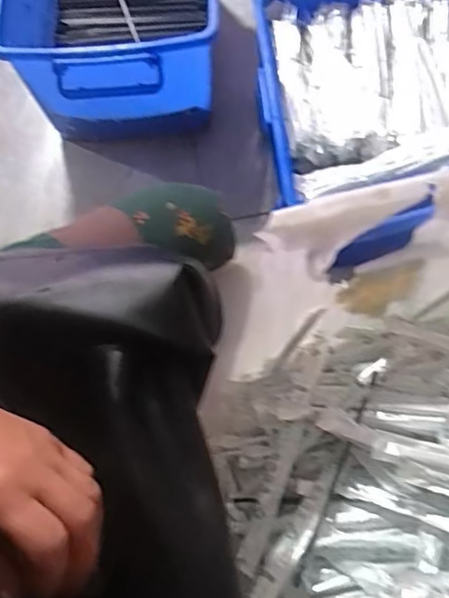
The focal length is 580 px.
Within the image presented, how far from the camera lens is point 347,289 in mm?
679

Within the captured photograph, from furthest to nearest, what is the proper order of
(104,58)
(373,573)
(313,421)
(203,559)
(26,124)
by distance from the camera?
(26,124)
(104,58)
(313,421)
(373,573)
(203,559)

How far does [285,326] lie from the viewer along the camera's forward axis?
698 mm

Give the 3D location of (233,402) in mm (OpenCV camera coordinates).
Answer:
(11, 128, 746)

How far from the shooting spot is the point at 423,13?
874 mm

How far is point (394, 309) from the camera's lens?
0.74 m

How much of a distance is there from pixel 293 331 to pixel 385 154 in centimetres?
30.3

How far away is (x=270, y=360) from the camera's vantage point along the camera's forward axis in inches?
29.63

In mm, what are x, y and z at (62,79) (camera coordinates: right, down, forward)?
(-249, -337, 866)

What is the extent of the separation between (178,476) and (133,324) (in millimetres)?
104

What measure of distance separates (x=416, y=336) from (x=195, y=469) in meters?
0.41

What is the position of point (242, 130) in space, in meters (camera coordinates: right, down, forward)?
(0.034, -0.315, 1.061)

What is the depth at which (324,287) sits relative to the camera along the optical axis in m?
0.64

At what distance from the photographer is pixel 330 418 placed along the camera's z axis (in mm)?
667

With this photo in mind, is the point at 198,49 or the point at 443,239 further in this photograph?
the point at 198,49

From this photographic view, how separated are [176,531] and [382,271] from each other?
0.37 meters

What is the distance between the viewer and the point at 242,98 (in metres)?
1.05

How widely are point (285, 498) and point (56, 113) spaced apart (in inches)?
28.50

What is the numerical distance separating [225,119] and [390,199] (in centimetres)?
60.7

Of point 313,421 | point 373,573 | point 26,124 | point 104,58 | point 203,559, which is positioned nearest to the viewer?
point 203,559

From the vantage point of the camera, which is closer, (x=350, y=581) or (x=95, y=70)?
(x=350, y=581)

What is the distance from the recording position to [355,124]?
82.3 cm

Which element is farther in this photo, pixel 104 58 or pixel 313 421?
pixel 104 58
